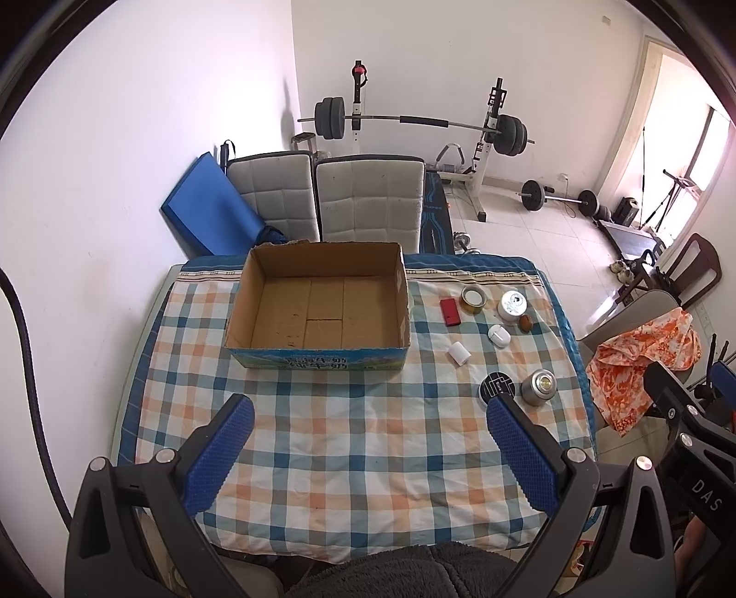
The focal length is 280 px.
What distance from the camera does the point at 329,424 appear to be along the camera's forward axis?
1.592 ft

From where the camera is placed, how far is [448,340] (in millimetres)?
592

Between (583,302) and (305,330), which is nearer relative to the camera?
(305,330)

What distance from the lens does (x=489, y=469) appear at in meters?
0.431

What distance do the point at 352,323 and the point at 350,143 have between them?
1863 mm

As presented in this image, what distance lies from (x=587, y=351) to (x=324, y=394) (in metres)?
1.047

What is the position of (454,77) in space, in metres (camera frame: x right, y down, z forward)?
(0.630, -1.739, 1.476)

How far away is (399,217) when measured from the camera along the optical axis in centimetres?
102.1

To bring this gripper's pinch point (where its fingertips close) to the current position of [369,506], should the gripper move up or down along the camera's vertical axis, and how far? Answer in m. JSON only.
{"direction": "down", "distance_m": 0.295}

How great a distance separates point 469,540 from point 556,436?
27.5cm

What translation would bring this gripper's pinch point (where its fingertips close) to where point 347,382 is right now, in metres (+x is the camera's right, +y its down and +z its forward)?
(-0.043, 0.100, 0.402)

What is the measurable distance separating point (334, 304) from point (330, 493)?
39.7cm

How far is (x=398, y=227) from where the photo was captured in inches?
41.48

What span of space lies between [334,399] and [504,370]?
36.1 centimetres

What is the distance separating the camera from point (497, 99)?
138.6 cm

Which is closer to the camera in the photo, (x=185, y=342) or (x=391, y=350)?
(x=391, y=350)

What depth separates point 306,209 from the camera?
41.81 inches

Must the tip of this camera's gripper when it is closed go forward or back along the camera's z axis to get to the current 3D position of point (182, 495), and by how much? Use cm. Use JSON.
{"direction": "back", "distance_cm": 7.3}

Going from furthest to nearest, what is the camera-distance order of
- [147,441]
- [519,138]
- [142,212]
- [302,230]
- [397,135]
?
[397,135], [519,138], [302,230], [142,212], [147,441]

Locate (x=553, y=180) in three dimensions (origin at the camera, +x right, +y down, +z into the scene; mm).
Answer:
(1817, -1300, 2130)

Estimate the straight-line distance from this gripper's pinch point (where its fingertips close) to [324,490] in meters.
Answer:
0.403

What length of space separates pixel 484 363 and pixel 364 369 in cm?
25.4

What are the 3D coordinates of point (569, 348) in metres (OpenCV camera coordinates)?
(0.487, 0.088, 0.561)

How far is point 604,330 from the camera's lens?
82.6 centimetres

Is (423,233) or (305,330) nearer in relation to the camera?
(305,330)

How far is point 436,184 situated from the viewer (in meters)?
1.882

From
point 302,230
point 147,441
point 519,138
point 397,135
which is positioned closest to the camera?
point 147,441
